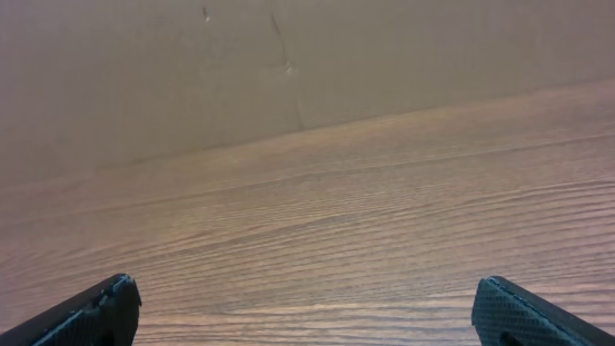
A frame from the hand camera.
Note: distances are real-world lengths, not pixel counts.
what is distance between the spot at pixel (518, 176) and the spot at pixel (435, 228) Answer: about 123 mm
How far does the spot at pixel (435, 228) lie from the point of view of this shot? Answer: about 360 mm
the spot at pixel (513, 100) further from lens than the spot at pixel (226, 249)
Reply YES or NO. Answer: YES
depth of the spot at pixel (128, 155) Answer: about 703 mm
Depth to the spot at pixel (226, 89), please. Answer: about 610 mm
